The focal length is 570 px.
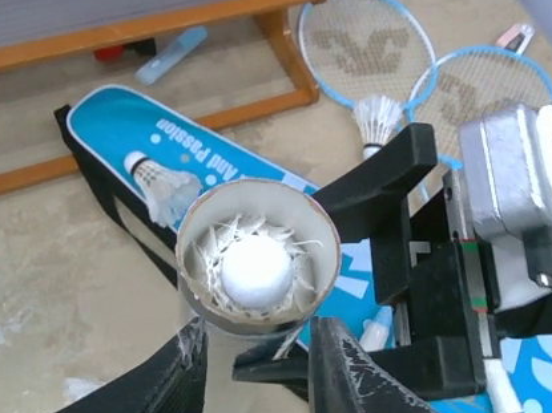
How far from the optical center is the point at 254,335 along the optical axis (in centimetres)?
23.5

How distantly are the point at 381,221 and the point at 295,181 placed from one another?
0.394 m

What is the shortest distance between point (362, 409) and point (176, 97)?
2.280 feet

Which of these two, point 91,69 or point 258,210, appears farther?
point 91,69

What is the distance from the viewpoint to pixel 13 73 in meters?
0.725

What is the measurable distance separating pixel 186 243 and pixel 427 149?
0.108 meters

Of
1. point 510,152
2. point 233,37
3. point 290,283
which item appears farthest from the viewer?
point 233,37

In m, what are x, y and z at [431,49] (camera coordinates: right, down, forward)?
(0.233, -0.233, 0.852)

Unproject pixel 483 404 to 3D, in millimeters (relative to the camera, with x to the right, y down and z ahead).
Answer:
(227, 216, 603)

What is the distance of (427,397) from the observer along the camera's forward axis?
219mm

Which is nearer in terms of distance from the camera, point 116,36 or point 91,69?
point 116,36

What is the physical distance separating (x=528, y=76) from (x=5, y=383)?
0.786 metres

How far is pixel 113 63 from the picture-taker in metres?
0.743

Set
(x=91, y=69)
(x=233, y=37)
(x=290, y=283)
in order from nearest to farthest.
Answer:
1. (x=290, y=283)
2. (x=91, y=69)
3. (x=233, y=37)

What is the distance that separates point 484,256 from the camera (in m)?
0.228

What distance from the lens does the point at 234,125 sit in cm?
74.2

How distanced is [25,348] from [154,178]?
0.214 meters

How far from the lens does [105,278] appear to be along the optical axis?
62.1cm

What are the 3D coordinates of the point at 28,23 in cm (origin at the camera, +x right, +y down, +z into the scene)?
(-28.8, -21.3, 68.7)

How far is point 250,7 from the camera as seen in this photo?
0.628 m

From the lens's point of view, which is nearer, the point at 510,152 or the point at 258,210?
the point at 510,152

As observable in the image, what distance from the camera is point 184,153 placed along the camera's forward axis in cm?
66.2

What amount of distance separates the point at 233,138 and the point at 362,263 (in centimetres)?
22.8
